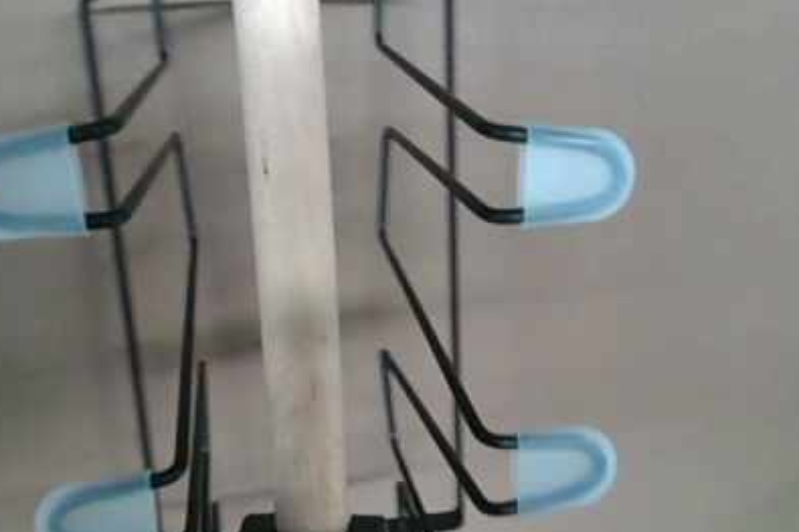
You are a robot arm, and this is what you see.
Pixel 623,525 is 0.0cm above the table.
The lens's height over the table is 33.4cm.
